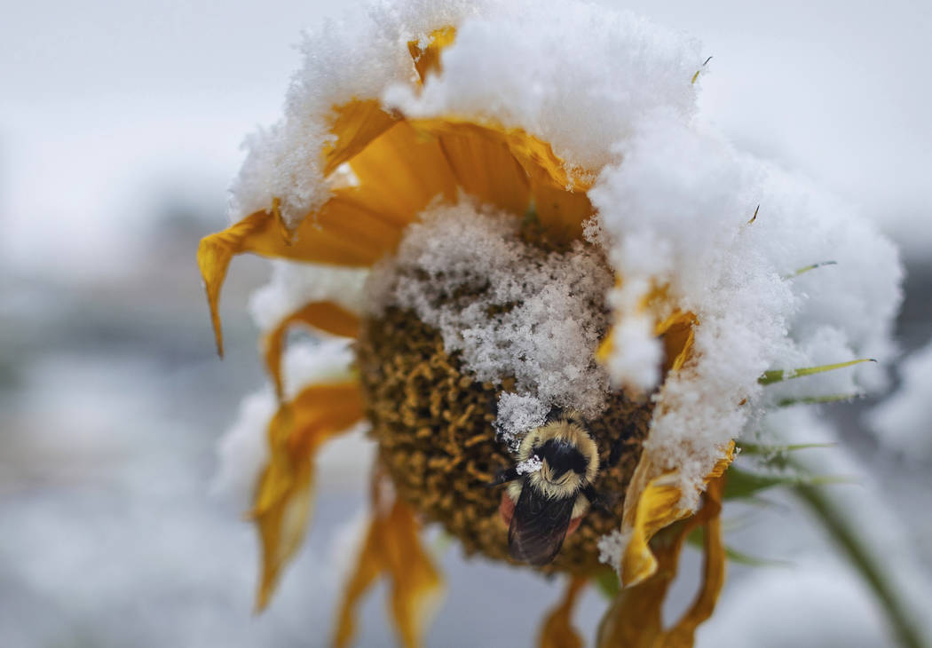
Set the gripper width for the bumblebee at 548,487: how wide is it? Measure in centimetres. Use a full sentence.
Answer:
The bumblebee at 548,487 is approximately 1.1 cm in width.
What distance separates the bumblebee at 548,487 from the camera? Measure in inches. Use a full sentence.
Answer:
Relative to the camera, the bumblebee at 548,487 sits at a depth of 4.2 in.
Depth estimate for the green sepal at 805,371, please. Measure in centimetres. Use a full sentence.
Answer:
The distance between the lens and the green sepal at 805,371 is 11.0 cm.
